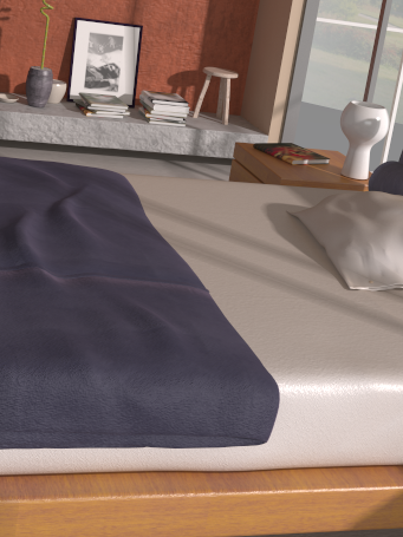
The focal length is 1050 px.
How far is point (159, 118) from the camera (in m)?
6.84
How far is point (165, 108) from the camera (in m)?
6.82
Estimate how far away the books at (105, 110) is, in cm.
673.1
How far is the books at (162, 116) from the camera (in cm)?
682.3
